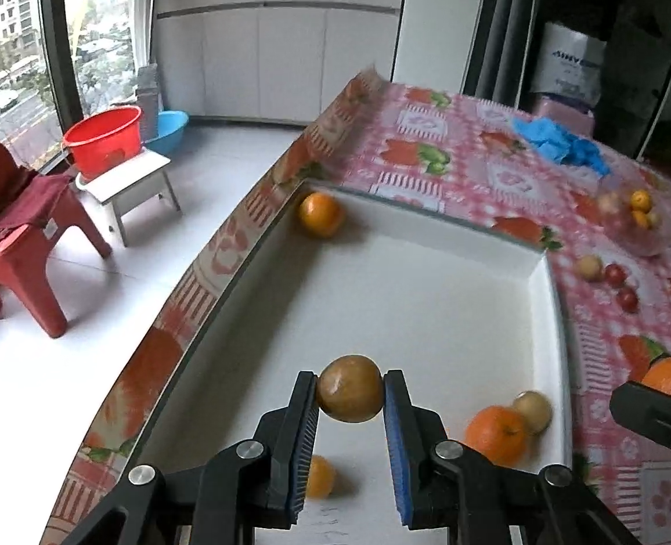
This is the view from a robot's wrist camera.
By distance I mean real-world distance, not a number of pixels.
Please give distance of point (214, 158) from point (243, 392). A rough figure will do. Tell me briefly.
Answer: Close to 145 cm.
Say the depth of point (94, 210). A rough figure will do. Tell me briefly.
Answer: That's 112 cm.
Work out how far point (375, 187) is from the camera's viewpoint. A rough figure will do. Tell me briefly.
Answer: Roughly 36 cm.
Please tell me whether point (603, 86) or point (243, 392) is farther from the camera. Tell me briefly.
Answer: Looks like point (603, 86).
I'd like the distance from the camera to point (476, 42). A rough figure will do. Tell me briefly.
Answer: It's roughly 104 cm from the lens.
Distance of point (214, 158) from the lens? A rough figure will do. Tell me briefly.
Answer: Around 145 cm.
